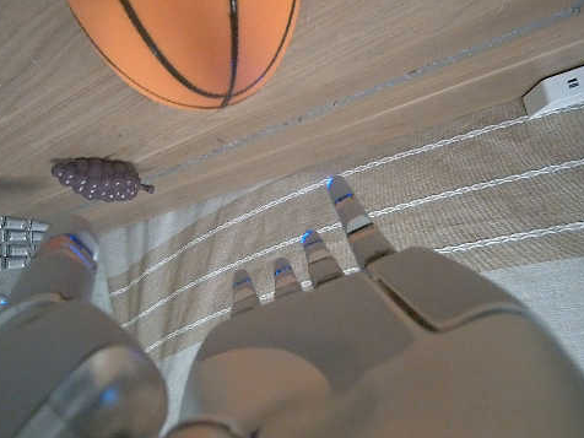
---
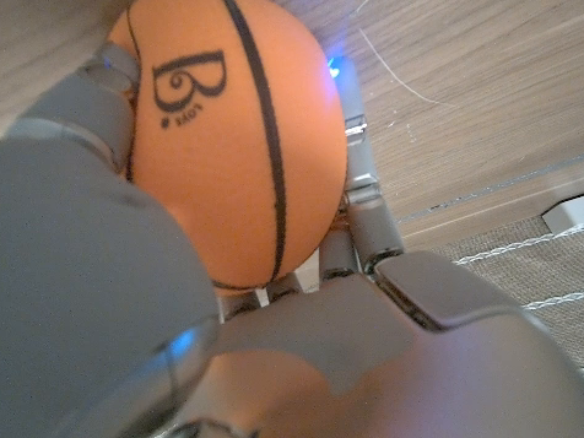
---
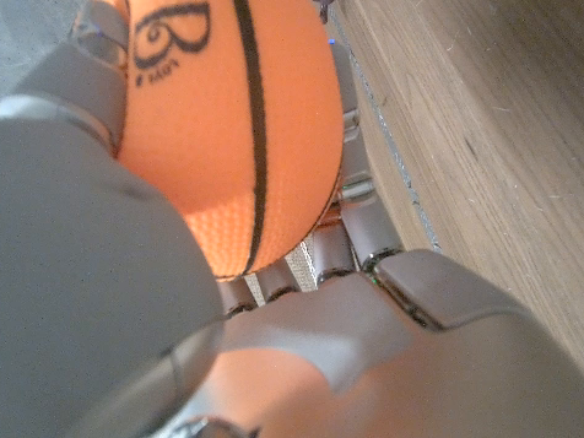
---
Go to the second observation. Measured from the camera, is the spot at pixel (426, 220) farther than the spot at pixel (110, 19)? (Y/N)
Y
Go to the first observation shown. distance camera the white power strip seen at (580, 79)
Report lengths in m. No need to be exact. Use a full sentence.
Relative to the camera, the white power strip seen at (580, 79) sits at a depth of 0.52 m.
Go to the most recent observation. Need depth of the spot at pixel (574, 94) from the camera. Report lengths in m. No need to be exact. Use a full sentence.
In camera coordinates, the spot at pixel (574, 94) has a depth of 0.17 m.
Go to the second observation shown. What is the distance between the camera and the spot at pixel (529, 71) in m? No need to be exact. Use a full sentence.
The spot at pixel (529, 71) is at a depth of 0.16 m.
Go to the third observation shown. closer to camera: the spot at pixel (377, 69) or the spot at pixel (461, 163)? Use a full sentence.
When the spot at pixel (377, 69) and the spot at pixel (461, 163) are compared by distance to the camera, the closer is the spot at pixel (461, 163).
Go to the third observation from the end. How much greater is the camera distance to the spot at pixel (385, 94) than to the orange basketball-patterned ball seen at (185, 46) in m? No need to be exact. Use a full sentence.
The depth gap between the orange basketball-patterned ball seen at (185, 46) and the farther spot at pixel (385, 94) is 0.33 m.
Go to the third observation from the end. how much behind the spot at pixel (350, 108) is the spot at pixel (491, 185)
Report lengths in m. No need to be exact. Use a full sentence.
The distance from the camera to the spot at pixel (491, 185) exceeds that to the spot at pixel (350, 108) by 0.15 m.
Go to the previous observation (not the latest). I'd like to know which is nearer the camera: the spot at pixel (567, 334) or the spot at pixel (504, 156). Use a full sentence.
Between the spot at pixel (567, 334) and the spot at pixel (504, 156), the lens is nearest to the spot at pixel (504, 156).
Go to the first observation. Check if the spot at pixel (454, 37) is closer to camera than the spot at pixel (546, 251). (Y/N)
Y
